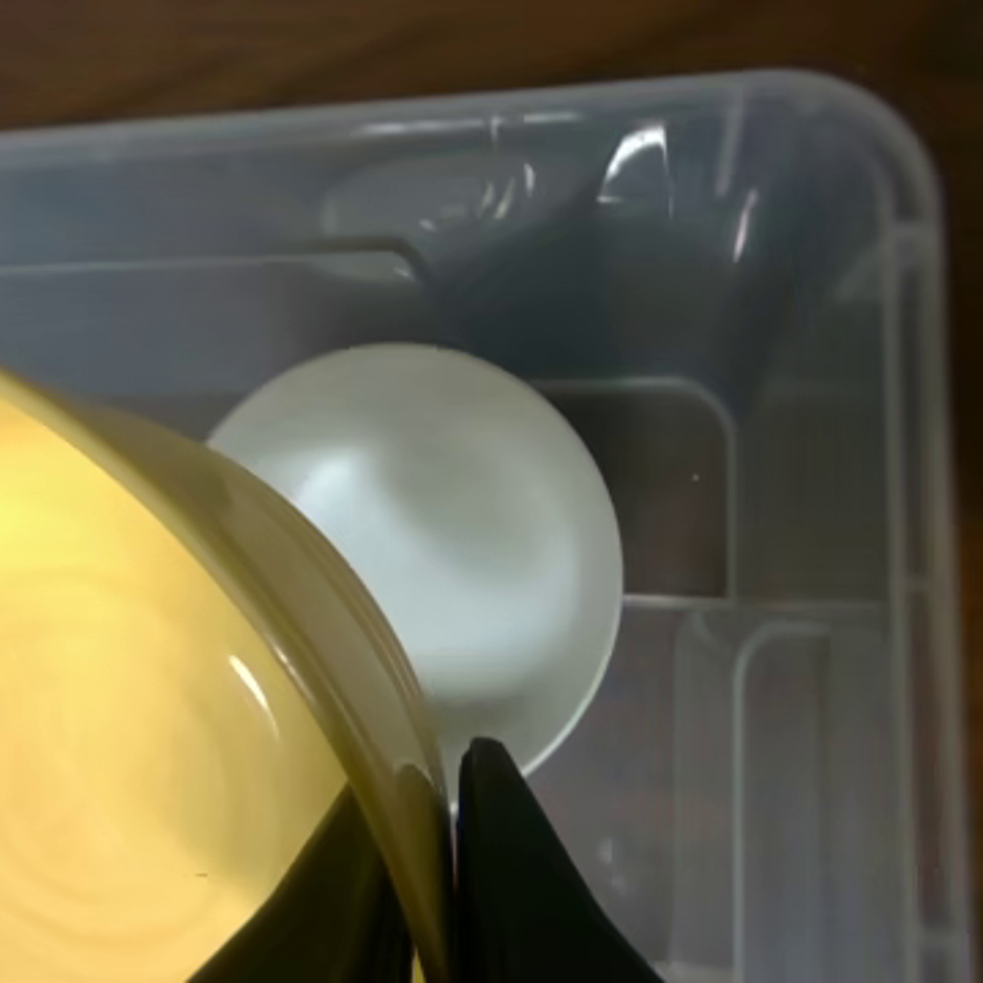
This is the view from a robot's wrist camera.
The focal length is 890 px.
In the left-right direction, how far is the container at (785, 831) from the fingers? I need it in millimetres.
right 100 millimetres

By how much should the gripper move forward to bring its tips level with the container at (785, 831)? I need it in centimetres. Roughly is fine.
roughly 12 centimetres

